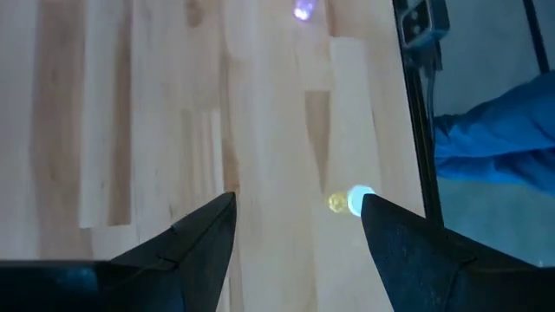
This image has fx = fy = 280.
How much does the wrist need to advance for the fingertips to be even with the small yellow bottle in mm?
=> 126 millimeters
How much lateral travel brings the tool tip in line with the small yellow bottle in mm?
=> right 52 millimeters
